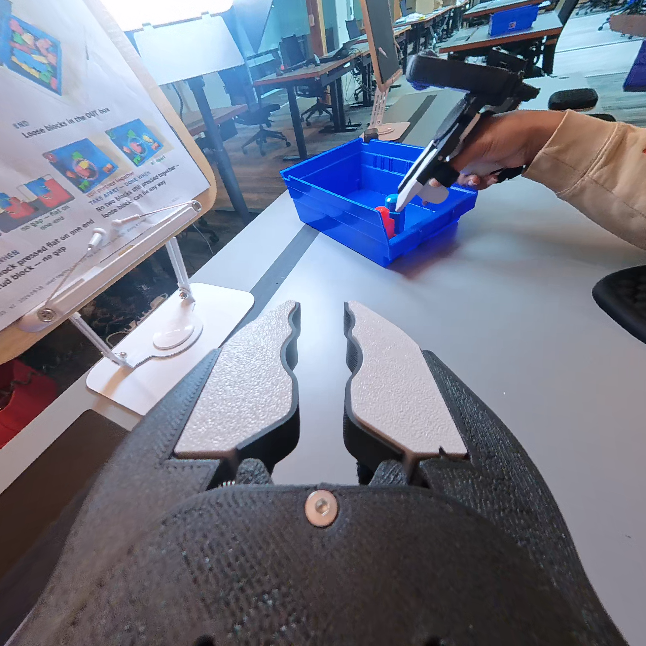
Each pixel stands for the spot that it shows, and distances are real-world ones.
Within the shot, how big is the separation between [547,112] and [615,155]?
0.283 ft

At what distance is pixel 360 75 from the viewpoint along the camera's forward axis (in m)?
4.285

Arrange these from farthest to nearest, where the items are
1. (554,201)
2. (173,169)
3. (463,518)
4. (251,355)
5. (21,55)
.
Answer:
(554,201) > (173,169) > (21,55) > (251,355) > (463,518)

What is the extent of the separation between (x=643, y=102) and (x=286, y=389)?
448.6 centimetres

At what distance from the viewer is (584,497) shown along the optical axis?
8.36 inches

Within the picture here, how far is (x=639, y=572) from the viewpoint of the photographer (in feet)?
0.596

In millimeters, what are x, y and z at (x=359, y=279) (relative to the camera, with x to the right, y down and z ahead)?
(58, -71, 436)

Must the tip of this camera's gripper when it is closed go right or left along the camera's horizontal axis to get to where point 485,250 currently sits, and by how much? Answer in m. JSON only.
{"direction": "right", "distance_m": 0.257}

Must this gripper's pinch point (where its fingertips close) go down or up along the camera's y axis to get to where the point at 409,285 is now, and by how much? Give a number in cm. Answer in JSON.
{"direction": "up", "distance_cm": 4.7}

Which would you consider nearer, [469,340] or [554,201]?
[469,340]

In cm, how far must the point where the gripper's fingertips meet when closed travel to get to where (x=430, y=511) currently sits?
10.6

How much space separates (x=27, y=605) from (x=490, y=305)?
54.7cm

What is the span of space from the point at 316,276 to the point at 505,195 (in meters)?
0.409

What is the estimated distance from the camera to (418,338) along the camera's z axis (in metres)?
0.339

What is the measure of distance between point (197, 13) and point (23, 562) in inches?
30.94

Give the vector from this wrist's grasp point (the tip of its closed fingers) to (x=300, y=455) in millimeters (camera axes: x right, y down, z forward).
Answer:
(-22, 140, 124)

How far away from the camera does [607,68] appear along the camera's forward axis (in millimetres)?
3342

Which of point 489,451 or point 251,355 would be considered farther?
point 251,355

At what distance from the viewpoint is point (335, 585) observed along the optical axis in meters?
0.041

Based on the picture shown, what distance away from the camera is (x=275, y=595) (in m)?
0.040

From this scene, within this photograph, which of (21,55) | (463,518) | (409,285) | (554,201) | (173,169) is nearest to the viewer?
(463,518)

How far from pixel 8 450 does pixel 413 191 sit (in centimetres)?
61.6

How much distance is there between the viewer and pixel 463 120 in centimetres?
32.8

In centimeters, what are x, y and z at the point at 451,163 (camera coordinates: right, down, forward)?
(16.9, -21.1, 35.8)

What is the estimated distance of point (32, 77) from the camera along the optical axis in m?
0.232

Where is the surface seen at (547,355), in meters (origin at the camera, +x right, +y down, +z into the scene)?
(0.245, 0.035, 0.296)
